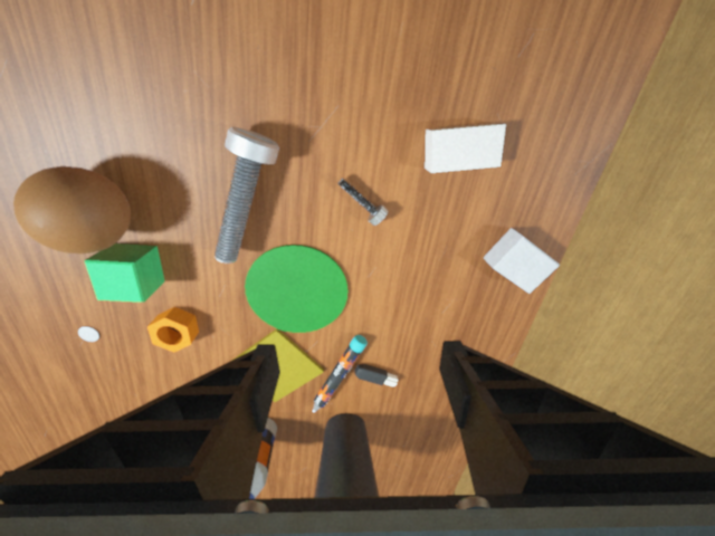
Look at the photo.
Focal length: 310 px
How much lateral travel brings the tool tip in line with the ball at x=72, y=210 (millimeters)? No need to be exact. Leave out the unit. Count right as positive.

-197

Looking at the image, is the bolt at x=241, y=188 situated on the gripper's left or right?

left

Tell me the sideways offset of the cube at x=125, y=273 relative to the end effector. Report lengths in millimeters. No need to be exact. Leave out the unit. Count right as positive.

-194

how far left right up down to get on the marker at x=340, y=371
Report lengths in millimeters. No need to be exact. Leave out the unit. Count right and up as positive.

[-19, -198]

